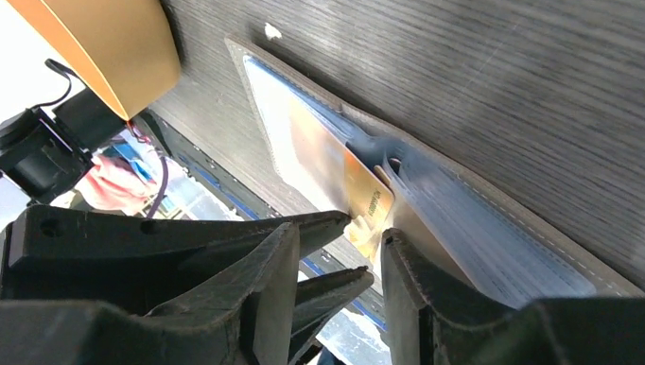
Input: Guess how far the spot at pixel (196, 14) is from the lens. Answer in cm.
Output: 18.1 cm
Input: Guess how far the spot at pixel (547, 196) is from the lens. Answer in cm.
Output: 10.0 cm
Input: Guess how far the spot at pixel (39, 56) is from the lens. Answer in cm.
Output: 71.0 cm
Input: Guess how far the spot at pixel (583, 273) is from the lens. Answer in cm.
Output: 10.1 cm
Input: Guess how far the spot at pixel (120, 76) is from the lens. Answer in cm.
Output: 19.5 cm
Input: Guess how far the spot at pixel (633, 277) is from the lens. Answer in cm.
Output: 9.7 cm
